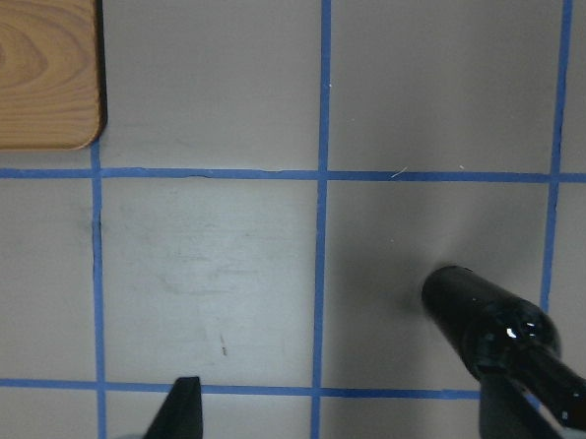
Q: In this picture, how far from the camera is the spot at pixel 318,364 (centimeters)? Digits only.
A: 49.9
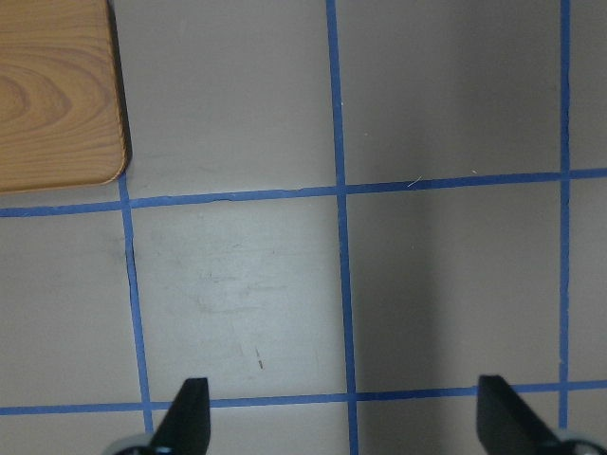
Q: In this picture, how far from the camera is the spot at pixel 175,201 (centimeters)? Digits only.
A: 48.7
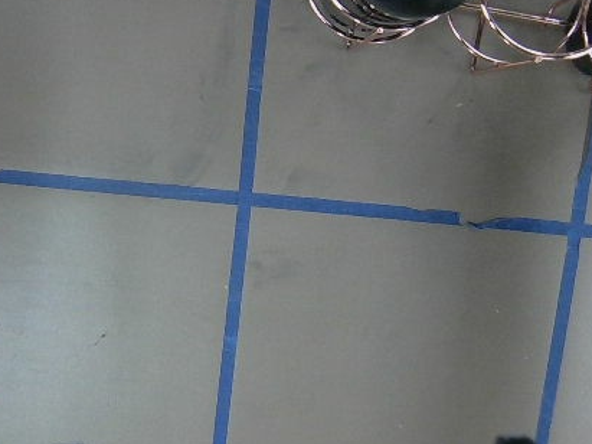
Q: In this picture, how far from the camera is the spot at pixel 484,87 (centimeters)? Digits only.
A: 47.3
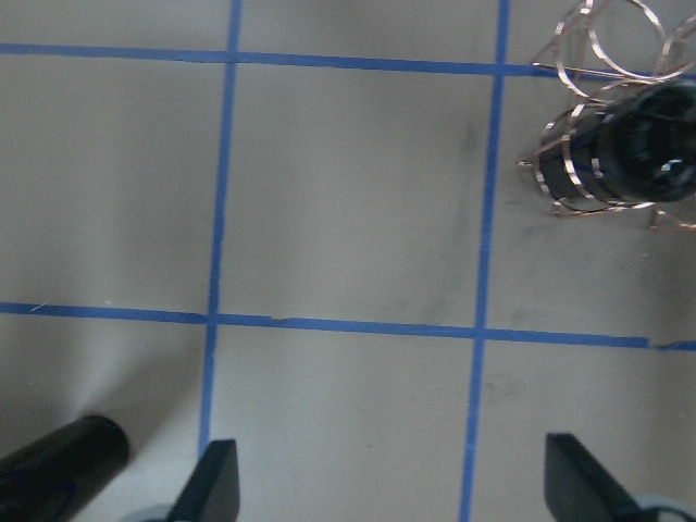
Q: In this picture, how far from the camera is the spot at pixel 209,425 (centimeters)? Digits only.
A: 46.3
